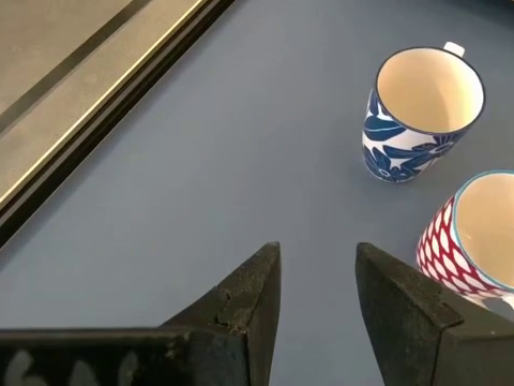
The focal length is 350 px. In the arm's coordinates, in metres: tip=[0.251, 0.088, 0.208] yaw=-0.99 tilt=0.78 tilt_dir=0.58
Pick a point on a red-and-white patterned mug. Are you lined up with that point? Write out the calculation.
Red-and-white patterned mug: at (500, 248)
Spot straight below the gripper: (301, 319)
Gap right in the image ≈ 0.164 m
Gap up in the image ≈ 0.050 m
Image right, in the arm's axes = (cos(yaw), sin(yaw)) = (cos(-0.99), sin(-0.99)) = (0.549, -0.836)
Image up, in the arm's axes = (-sin(yaw), cos(yaw)) = (0.836, 0.549)
Move = gap right × image right + gap up × image up = 0.164 × (0.549, -0.836) + 0.050 × (0.836, 0.549) = (0.132, -0.110) m
Goal = tip + move = (0.251, 0.088) + (0.132, -0.110) = (0.383, -0.022) m
Distance to move = √(0.132² + (-0.110)²) = 0.172 m
Lined up (within 0.02 m)? 0.172 ≥ 0.02, so no
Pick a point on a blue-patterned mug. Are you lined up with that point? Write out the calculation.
Blue-patterned mug: at (426, 101)
Spot straight below the gripper: (301, 319)
Gap right in the image ≈ 0.109 m
Gap up in the image ≈ 0.169 m
Image right, in the arm's axes = (cos(yaw), sin(yaw)) = (cos(-0.99), sin(-0.99)) = (0.549, -0.836)
Image up, in the arm's axes = (-sin(yaw), cos(yaw)) = (0.836, 0.549)
Move = gap right × image right + gap up × image up = 0.109 × (0.549, -0.836) + 0.169 × (0.836, 0.549) = (0.201, 0.002) m
Goal = tip + move = (0.251, 0.088) + (0.201, 0.002) = (0.452, 0.090) m
Distance to move = √(0.201² + 0.002²) = 0.201 m
Lined up (within 0.02 m)? 0.201 ≥ 0.02, so no
